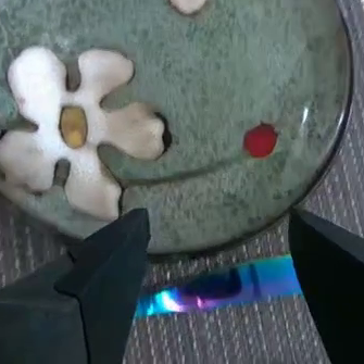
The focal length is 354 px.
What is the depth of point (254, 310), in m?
0.192
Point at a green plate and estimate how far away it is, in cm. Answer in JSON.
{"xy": [142, 93], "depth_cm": 19.7}
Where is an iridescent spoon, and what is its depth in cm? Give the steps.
Location: (218, 284)
Opposite edges: (213, 272), (219, 306)
Size in pixels = √((219 - 213)² + (306 - 272)²) = 35 px
Actual size ≈ 1.7 cm
Depth = focal length × actual size / size in pixels = 354 × 1.7 / 35 = 17.2 cm
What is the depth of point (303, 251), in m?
0.094
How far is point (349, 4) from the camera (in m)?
0.232
